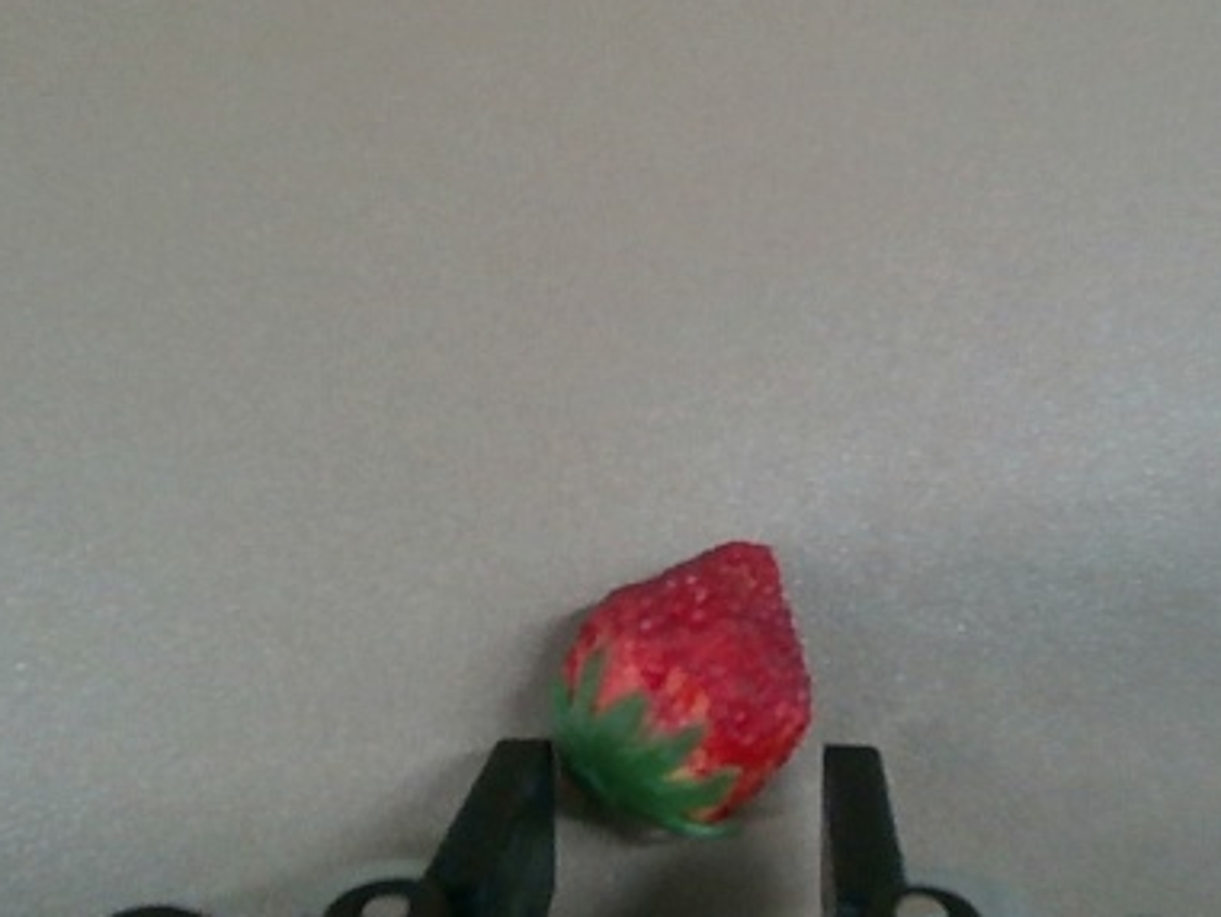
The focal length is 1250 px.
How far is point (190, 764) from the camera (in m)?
0.157
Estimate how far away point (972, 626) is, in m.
0.182
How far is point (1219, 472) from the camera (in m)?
0.196
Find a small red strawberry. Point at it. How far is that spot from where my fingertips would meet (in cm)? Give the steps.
Where the fingertips would meet: pixel (685, 862), depth ≈ 16.4 cm
Small red strawberry: pixel (684, 681), depth ≈ 14.3 cm
Ahead = object depth - fingertip depth = 14.3 - 16.4 = -2.1 cm
Right of the fingertips ≈ 0.1 cm
Down from the fingertips ≈ -2.9 cm
Distance = √(ahead² + right² + down²) = √((-2.1)² + 0.1² + (-2.9)²) = 3.6 cm
